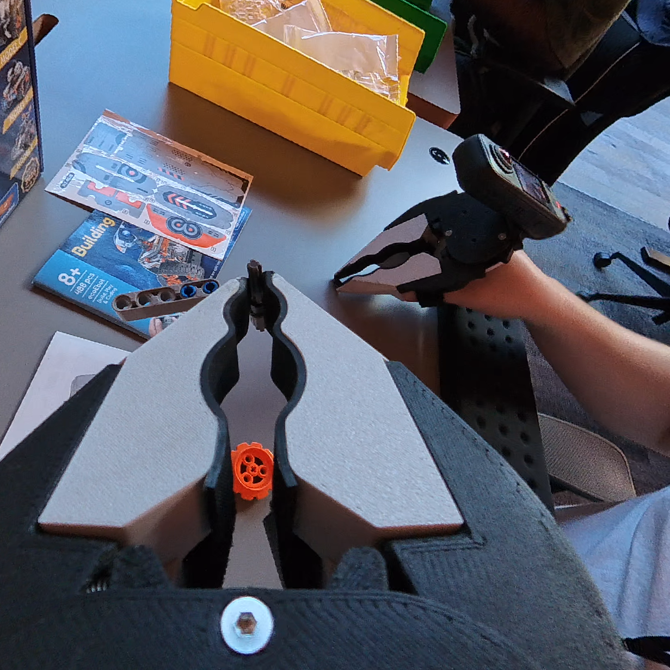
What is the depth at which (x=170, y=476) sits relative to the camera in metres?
0.069

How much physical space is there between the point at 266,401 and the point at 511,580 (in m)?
0.305

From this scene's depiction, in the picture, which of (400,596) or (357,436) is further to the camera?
(357,436)

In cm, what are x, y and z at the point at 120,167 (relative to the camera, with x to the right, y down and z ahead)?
(-20.9, -16.3, 38.9)

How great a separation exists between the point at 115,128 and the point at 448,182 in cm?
44.2

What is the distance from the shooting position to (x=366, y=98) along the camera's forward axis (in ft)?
1.540

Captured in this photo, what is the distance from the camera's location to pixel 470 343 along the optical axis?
1.552 ft

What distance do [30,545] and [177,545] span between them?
0.022m

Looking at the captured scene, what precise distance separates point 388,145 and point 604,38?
94.4 cm

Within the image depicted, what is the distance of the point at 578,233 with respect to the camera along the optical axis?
2.329 metres

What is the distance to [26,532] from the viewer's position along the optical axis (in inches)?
2.28

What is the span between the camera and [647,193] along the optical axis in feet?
9.632

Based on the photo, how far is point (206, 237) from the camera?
1.310 ft

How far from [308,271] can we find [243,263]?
0.070 meters

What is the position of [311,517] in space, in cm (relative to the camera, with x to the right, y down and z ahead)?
(-0.5, 2.9, 7.1)

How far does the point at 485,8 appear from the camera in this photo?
0.922 metres

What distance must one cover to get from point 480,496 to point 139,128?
484mm

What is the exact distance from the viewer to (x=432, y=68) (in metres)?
0.821

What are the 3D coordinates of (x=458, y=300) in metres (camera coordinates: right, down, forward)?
(0.110, -0.034, 0.437)
